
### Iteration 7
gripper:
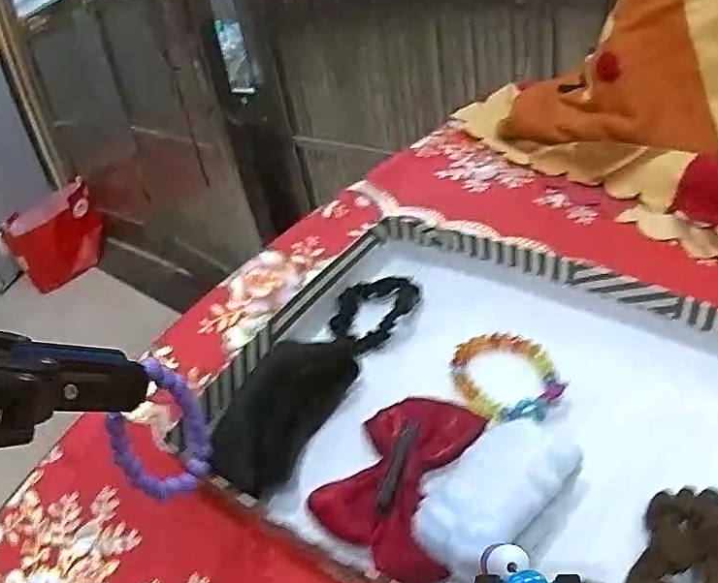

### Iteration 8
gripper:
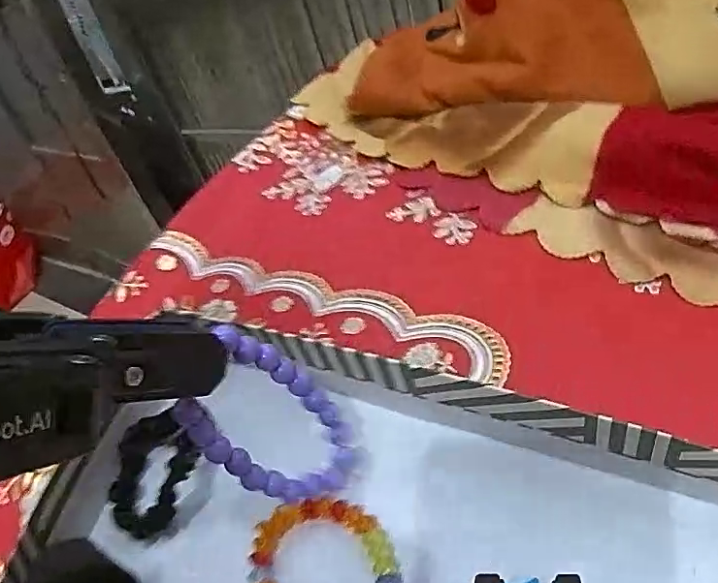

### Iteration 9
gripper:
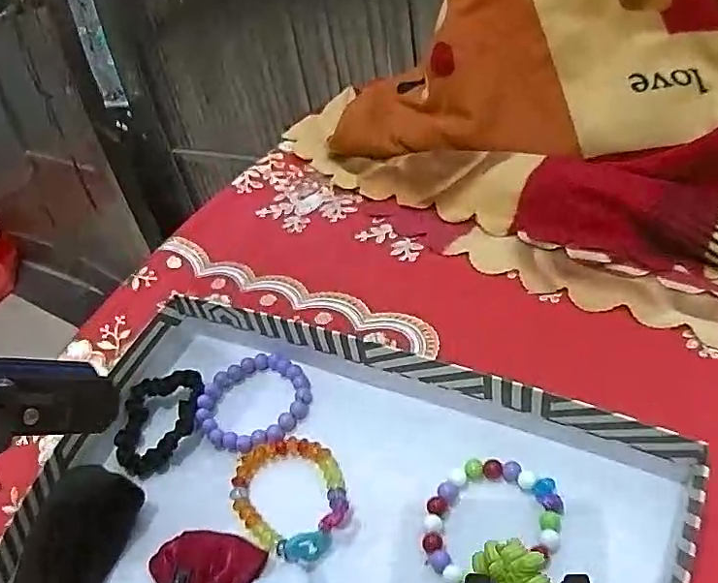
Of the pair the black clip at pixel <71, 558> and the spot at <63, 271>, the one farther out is the spot at <63, 271>.
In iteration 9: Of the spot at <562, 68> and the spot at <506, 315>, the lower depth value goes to the spot at <506, 315>.
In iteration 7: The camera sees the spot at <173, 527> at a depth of 0.317 m.
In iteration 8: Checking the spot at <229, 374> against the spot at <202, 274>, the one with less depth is the spot at <229, 374>.
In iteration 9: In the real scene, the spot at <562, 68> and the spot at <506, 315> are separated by 0.212 m, point to point.
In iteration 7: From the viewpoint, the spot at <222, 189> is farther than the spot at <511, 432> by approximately 1.166 m.
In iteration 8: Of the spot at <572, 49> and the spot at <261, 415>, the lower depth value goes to the spot at <261, 415>.
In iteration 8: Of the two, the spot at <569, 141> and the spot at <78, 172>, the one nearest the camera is the spot at <569, 141>.
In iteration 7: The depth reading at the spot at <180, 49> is 1.192 m.
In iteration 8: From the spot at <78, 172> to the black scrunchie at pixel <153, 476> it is 1.273 m.
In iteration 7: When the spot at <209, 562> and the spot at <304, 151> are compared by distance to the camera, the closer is the spot at <209, 562>.
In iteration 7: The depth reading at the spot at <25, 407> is 0.149 m.
